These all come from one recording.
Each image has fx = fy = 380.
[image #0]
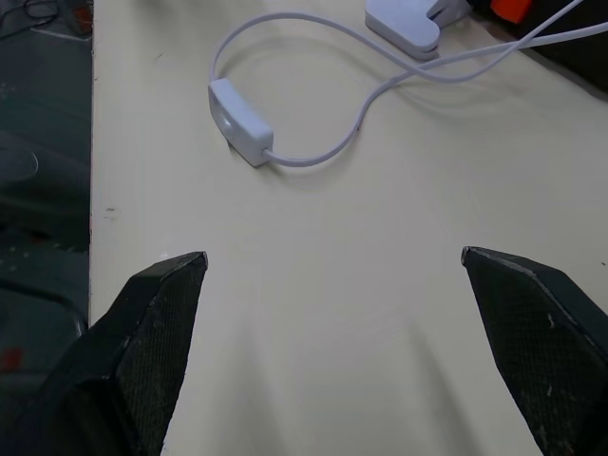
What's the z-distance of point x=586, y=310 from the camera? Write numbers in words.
sixty-six millimetres
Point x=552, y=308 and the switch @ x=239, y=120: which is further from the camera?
the switch @ x=239, y=120
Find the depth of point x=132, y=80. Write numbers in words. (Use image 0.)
two hundred sixty-two millimetres
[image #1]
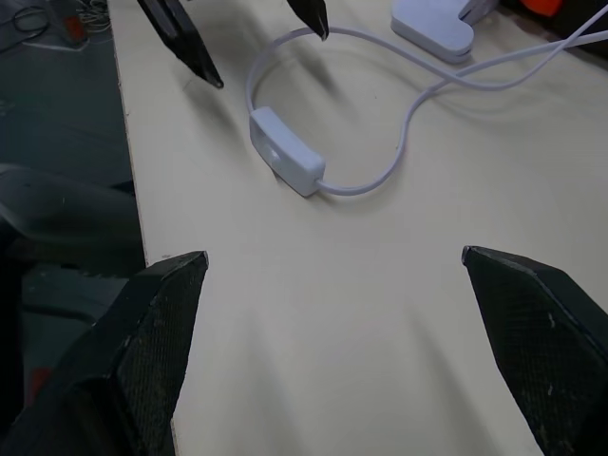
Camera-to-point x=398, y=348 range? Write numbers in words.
one hundred eighty-two millimetres
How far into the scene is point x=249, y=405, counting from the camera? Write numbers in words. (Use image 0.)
one hundred sixty-one millimetres
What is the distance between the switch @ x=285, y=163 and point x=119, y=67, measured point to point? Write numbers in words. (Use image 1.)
one hundred sixty millimetres
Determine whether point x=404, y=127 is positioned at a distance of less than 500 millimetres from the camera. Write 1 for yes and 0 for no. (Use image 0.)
1
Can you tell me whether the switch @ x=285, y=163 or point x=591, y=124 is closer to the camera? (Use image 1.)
the switch @ x=285, y=163
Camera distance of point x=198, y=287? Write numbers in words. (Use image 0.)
ninety-eight millimetres
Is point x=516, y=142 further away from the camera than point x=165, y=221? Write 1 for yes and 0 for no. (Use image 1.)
1
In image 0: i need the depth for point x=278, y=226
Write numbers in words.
two hundred eleven millimetres
